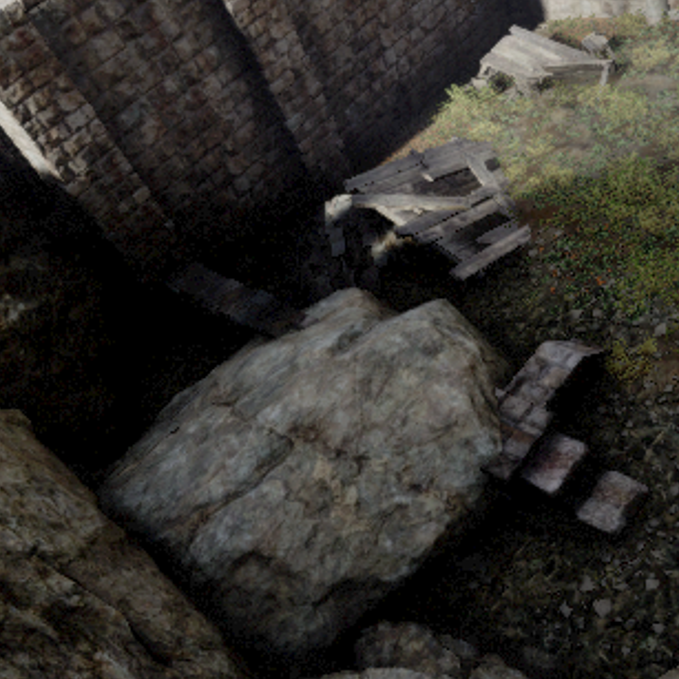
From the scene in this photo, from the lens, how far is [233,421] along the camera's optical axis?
38.6 ft

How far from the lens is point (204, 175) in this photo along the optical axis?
54.8 ft

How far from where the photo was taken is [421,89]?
2029cm

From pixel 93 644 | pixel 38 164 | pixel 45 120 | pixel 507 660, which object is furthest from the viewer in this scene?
pixel 38 164

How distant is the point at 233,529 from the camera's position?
10435mm

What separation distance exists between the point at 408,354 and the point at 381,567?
10.2 feet

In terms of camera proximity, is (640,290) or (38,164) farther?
(38,164)

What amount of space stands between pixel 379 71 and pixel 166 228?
294 inches

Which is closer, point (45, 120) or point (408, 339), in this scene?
point (408, 339)

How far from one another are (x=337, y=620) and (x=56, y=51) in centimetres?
1133

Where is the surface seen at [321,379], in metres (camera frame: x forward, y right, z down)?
(11.21, -0.22, 0.61)

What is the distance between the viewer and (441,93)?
67.6 feet

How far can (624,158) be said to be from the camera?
1482cm

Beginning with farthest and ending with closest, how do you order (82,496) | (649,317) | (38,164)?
(38,164)
(649,317)
(82,496)

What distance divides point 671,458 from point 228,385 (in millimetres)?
7391

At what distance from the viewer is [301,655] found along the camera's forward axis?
967 centimetres

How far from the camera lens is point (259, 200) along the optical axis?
17941 millimetres

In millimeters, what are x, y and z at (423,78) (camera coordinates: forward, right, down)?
(20216, 2522, -7616)

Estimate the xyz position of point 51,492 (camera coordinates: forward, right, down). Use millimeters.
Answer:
(10306, -3901, 2088)

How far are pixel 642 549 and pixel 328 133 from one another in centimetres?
1285

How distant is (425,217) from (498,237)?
1584 mm

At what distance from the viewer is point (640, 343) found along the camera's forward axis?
11241mm

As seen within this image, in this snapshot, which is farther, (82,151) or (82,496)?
(82,151)
